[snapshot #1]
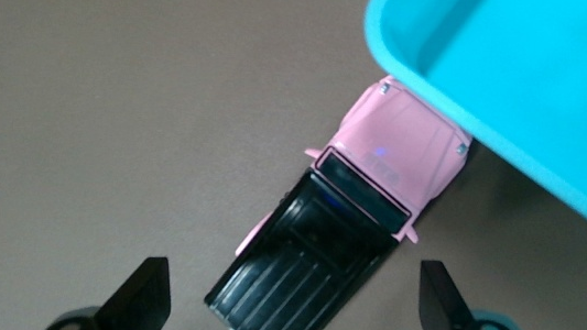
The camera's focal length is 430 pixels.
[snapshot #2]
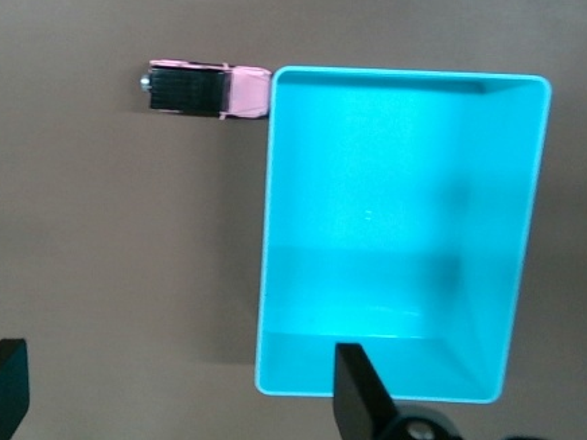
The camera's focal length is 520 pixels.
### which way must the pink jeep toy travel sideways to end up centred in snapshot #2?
Right.

